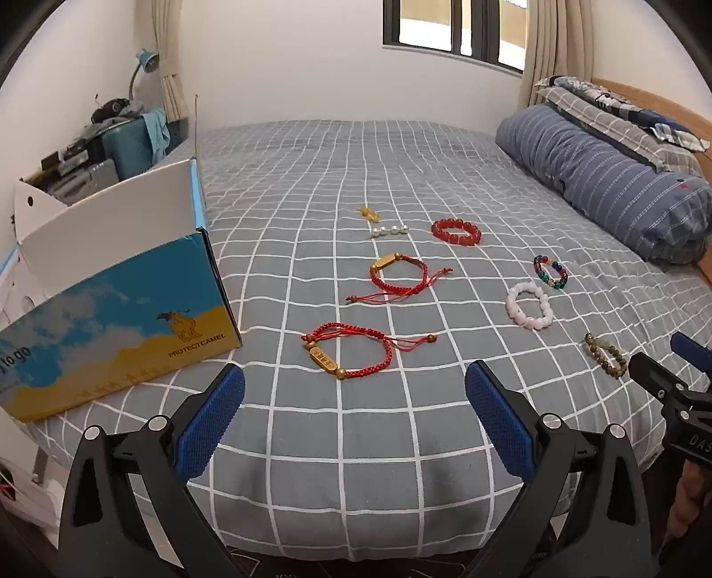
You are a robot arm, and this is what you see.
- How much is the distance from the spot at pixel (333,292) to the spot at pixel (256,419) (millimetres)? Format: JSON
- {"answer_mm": 146}
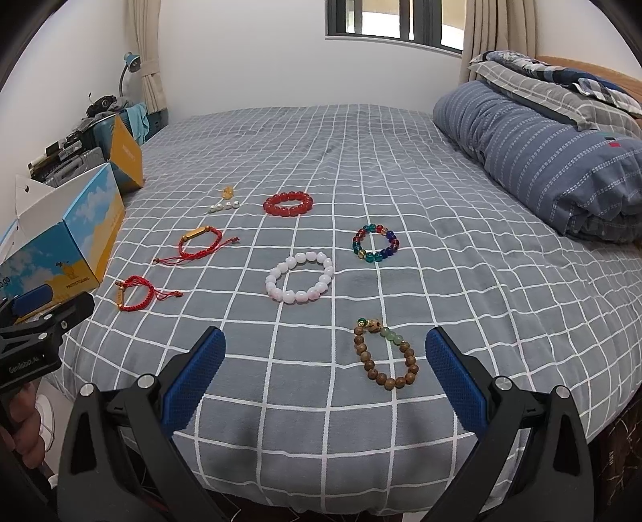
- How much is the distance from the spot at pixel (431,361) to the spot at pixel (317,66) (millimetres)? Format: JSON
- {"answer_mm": 1309}
